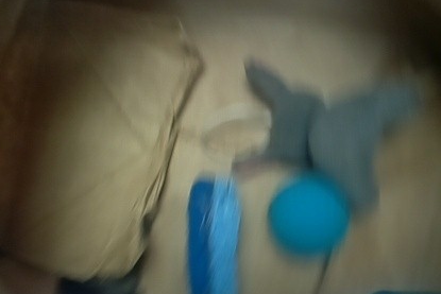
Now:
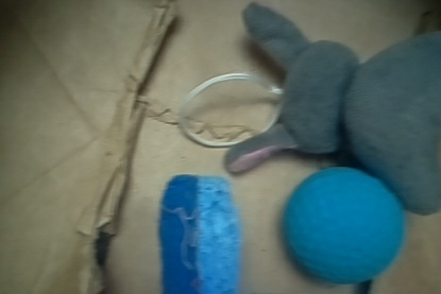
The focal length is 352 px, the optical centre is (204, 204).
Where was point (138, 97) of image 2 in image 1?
[174, 124]
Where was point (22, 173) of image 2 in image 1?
[96, 174]
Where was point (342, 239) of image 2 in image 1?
[304, 226]
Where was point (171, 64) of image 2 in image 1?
[197, 100]
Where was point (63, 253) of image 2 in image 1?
[123, 228]
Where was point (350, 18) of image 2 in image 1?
[329, 64]
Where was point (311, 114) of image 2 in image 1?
[289, 141]
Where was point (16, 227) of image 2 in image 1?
[92, 210]
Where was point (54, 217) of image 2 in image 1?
[117, 204]
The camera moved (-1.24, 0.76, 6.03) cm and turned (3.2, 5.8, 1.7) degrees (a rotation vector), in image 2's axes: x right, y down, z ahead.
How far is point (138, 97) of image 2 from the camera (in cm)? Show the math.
Same point in image 1: (174, 124)
Lens distortion: small
Corrected for the turn = (174, 124) rotated by (-3.2, -5.8, -1.7) degrees = (136, 145)
Parallax in y = 145 - 97 = 48 px
Pixels from centre = 145 - 204 = -59 px
Depth = (focal length · move down - pixels from centre · move ahead) / parallax = (352 · 0.76 - (-59) · 6.03) / 48 = (267.52 - (-355.77)) / 48 = 623.29 / 48 = 13.0 cm
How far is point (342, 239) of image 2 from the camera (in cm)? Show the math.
Same point in image 1: (304, 226)
Lens distortion: small
Corrected for the turn = (304, 226) rotated by (-3.2, -5.8, -1.7) degrees = (268, 243)
Parallax in x = 268 - 342 = -74 px
Pixels from centre = 268 - 204 = 64 px
Depth = (focal length · move right - pixels from centre · move ahead) / parallax = (352 · (-1.24) - 64 · 6.03) / (-74) = (-436.48 - 385.92) / (-74) = -822.4 / (-74) = 11.1 cm
